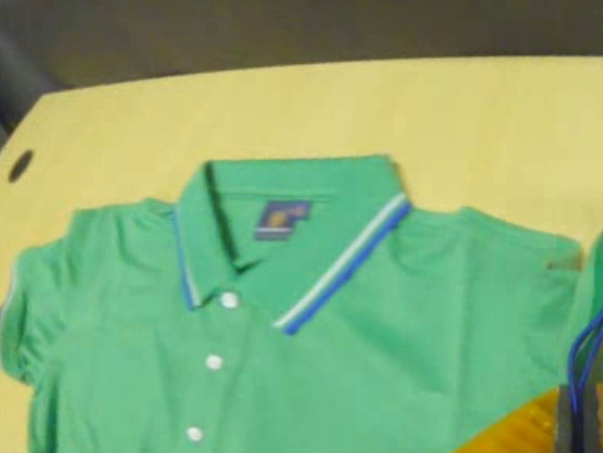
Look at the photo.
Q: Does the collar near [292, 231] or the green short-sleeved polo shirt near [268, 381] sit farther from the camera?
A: That's the collar.
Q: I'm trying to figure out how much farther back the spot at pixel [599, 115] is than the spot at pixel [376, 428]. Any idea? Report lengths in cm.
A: Approximately 4.7 centimetres.
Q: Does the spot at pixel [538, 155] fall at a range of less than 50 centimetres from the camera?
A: yes
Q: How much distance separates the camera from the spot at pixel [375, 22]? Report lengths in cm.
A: Maybe 34.7 centimetres.
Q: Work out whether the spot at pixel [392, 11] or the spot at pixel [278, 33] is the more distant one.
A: The spot at pixel [278, 33], by depth.
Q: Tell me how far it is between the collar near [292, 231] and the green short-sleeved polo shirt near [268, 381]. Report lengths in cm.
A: They're about 10.3 centimetres apart.
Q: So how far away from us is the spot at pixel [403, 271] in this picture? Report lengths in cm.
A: Its depth is about 25.9 centimetres.
